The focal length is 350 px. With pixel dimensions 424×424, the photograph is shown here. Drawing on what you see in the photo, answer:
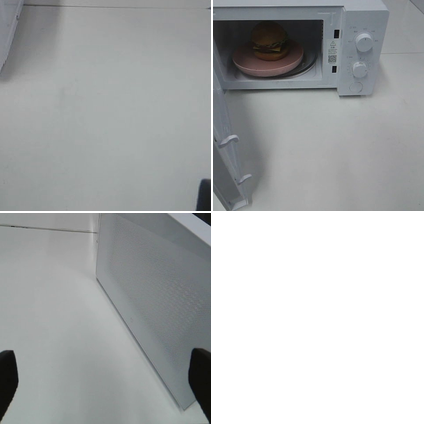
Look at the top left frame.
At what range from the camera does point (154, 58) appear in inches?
23.18

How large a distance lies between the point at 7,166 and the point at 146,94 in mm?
228

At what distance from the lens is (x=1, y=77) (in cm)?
54.0

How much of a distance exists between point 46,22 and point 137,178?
14.58 inches

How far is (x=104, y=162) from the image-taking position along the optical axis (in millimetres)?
432

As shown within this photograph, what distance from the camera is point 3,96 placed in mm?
510

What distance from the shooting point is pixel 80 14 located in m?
0.677

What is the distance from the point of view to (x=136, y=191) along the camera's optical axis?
1.326 feet

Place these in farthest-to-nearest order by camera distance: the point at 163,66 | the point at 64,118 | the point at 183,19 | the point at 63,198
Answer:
the point at 183,19 > the point at 163,66 > the point at 64,118 > the point at 63,198

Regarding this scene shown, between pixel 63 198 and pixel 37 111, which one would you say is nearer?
pixel 63 198

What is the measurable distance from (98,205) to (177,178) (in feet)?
0.333

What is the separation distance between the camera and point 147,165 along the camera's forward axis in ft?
1.414

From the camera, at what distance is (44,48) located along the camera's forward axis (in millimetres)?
596

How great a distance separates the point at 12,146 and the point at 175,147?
0.210 metres

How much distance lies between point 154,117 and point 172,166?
0.271 feet

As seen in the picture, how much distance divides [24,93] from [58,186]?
0.562 ft

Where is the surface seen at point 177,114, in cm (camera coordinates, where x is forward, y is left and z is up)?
(49.7, -10.2, -1.2)

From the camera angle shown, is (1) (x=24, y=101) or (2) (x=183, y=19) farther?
(2) (x=183, y=19)

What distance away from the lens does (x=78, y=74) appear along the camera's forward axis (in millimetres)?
551

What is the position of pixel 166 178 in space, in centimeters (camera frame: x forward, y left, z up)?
(42.0, -7.4, -8.8)

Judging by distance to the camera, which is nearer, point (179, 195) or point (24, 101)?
point (179, 195)

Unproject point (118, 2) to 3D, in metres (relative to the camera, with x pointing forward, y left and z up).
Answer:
(0.714, -0.026, 0.210)

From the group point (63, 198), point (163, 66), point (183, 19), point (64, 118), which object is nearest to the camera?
point (63, 198)
